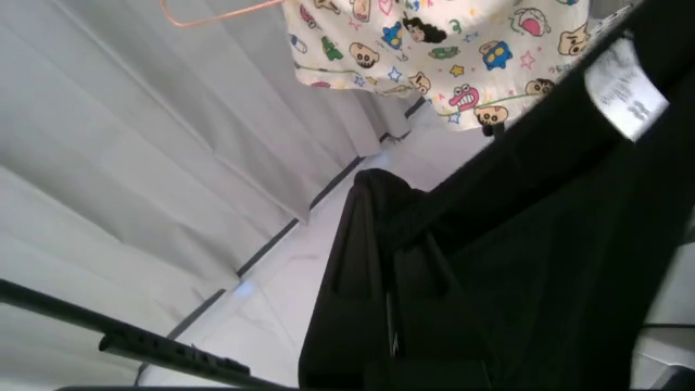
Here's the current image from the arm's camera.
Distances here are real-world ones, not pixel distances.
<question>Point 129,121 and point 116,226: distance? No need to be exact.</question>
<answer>Around 338 millimetres</answer>
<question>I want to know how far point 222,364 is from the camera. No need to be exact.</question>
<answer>Around 616 millimetres</answer>
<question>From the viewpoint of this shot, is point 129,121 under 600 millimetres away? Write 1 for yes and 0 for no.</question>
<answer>0</answer>
